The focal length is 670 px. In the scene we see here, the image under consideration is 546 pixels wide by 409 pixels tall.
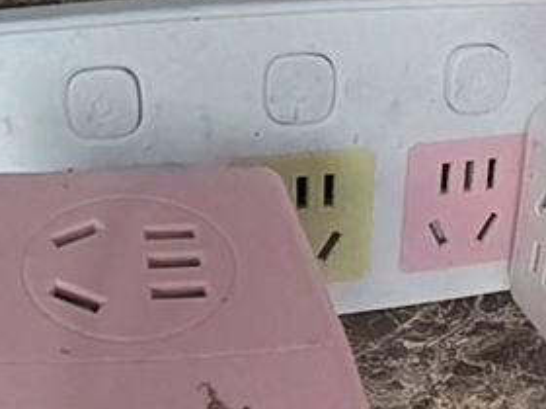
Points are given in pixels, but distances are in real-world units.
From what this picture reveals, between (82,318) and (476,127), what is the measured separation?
0.342 feet

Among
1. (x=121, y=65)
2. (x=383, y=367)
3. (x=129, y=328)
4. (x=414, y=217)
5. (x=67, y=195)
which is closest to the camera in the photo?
(x=129, y=328)

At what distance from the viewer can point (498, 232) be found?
0.542ft

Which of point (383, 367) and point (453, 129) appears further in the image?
point (383, 367)

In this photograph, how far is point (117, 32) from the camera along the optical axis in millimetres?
129

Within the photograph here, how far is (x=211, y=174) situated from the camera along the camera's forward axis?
11.4 cm

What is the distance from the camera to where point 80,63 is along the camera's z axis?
130 millimetres

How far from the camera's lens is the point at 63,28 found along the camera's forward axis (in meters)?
0.13

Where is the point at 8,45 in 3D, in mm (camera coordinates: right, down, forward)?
(-53, -32, 125)

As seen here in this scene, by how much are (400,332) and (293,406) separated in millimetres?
140

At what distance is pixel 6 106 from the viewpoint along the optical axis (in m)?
0.13

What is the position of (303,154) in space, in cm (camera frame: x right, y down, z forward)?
(0.7, -1.1, 14.7)

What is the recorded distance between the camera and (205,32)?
0.13 metres

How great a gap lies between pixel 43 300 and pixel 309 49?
79 mm

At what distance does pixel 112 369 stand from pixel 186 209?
3.4cm

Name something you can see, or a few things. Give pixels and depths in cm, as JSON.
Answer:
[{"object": "strip", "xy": [195, 45], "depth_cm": 13.3}, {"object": "pink plug", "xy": [137, 367], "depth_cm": 8.0}]

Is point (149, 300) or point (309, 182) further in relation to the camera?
point (309, 182)

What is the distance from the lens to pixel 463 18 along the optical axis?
14.2 cm
